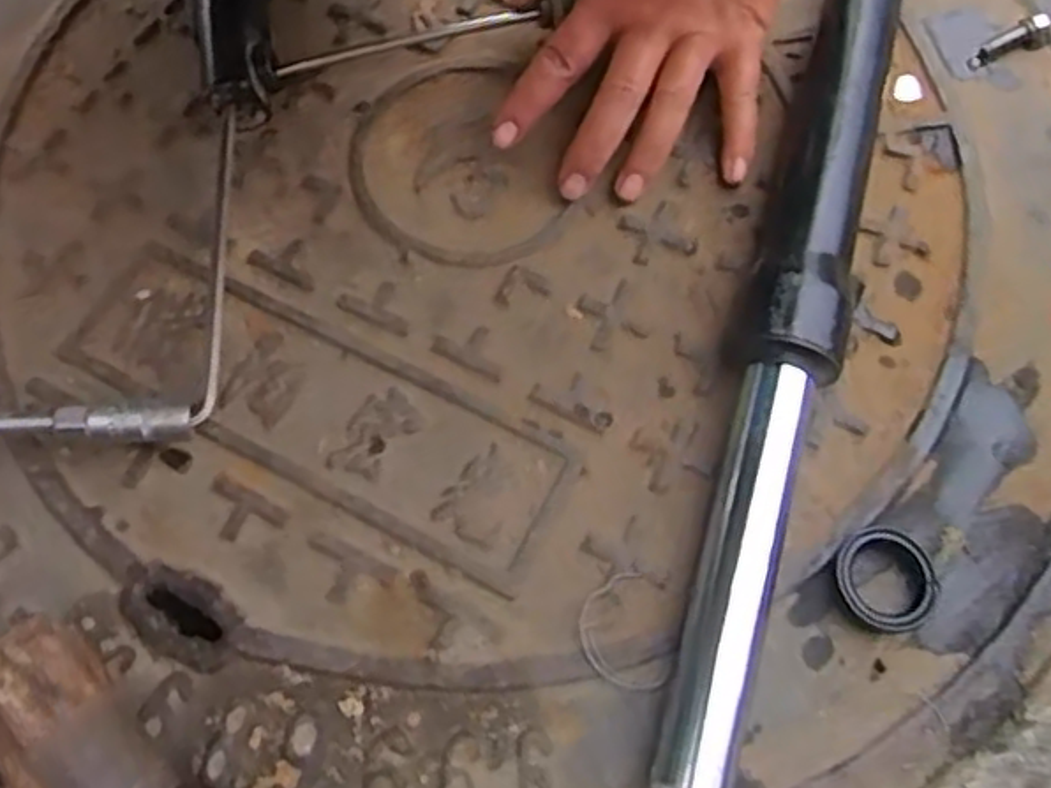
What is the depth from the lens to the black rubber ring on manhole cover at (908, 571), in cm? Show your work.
Opposite edges: (885, 526), (885, 635)
Real size parallel to the image plane ≈ 3.9 cm
Apparent size = 635 - 526 = 109 px
Focal length ≈ 1020 px
Distance from the camera = focal length · real size / apparent size = 1020 · 3.9 / 109 = 36.5 cm
